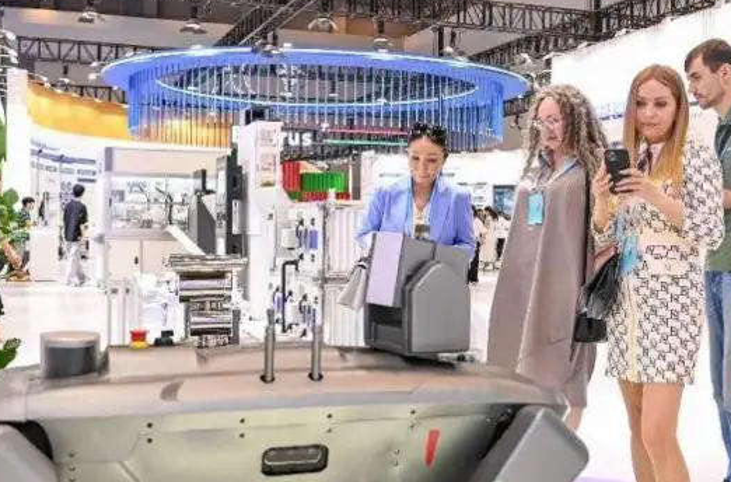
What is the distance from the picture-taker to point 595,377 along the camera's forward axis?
6.88 meters

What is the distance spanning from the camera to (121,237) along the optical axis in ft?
25.0

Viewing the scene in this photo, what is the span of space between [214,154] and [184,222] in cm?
85

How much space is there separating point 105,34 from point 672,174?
23879 mm

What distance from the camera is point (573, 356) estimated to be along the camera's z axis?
330cm

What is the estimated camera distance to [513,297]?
133 inches

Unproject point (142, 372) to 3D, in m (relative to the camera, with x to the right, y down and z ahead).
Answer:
(-0.30, 0.17, 1.40)

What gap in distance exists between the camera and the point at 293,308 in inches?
267

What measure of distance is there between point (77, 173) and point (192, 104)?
1216cm

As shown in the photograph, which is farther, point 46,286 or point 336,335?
point 46,286

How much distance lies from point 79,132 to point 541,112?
66.4 ft

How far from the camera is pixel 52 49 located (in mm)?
26968

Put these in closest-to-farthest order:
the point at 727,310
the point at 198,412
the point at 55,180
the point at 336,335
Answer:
the point at 198,412 → the point at 727,310 → the point at 336,335 → the point at 55,180

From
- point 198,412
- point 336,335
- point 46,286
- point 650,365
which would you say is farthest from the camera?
point 46,286

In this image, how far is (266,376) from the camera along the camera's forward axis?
1391 mm

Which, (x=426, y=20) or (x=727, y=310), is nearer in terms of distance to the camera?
(x=727, y=310)

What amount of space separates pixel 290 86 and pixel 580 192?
11.0 m

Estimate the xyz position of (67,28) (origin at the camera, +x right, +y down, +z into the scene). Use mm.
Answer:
(-6785, -4837, 24603)

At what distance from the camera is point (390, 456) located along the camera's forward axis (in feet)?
4.62

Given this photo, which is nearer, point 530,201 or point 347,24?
point 530,201

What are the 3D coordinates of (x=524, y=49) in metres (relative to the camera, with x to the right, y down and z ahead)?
(3.10, -3.71, 20.33)

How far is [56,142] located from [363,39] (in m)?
8.71

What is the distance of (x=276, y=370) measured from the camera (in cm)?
145
